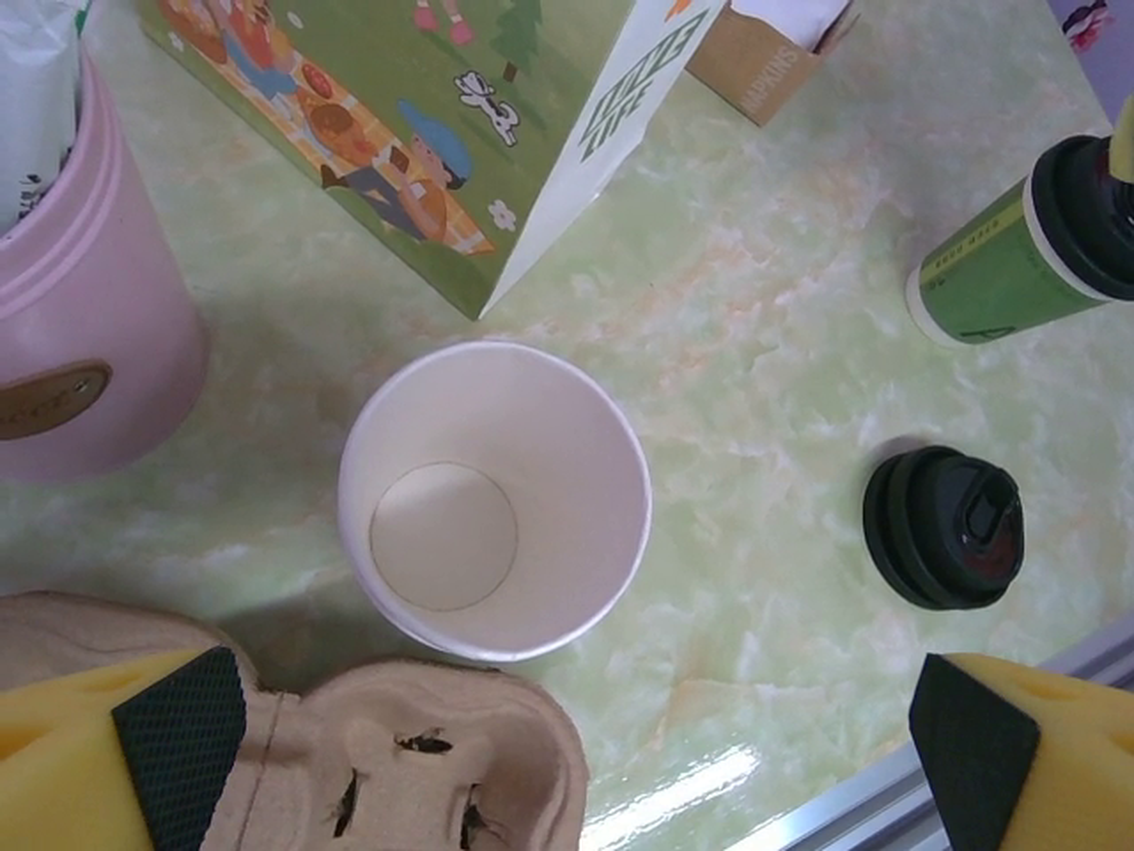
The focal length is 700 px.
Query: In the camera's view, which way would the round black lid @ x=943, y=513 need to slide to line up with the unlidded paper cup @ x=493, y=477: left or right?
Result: Left.
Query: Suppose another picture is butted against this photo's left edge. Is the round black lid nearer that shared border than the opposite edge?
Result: No.
